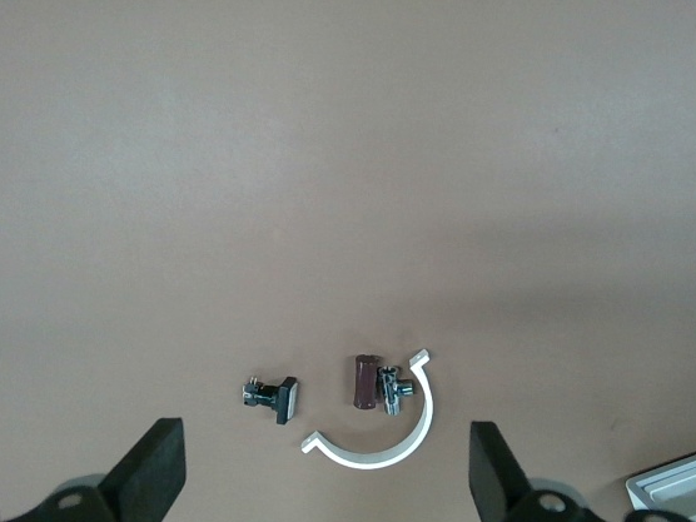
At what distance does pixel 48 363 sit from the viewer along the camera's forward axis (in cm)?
60.6

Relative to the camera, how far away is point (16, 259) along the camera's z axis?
1.923 feet

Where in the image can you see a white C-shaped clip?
(387, 460)

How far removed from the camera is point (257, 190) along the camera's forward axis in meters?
0.573

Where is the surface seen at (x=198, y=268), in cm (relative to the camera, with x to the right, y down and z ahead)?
(-18.0, 0.9, 58.8)

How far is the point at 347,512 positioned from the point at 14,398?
1.476ft

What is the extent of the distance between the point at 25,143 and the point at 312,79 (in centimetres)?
34.0

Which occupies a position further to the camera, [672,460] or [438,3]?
[672,460]

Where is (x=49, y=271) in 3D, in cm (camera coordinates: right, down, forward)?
(-36.1, 1.2, 58.8)

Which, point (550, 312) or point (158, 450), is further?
point (550, 312)

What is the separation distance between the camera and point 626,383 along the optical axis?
2.002 ft

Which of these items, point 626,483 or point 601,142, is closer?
point 601,142

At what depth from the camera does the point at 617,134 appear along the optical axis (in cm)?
56.1

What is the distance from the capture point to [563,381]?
0.609m

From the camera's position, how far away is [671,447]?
0.625m

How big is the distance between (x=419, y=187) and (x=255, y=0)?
0.911 ft

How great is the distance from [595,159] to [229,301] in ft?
1.537

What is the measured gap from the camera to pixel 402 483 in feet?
2.066
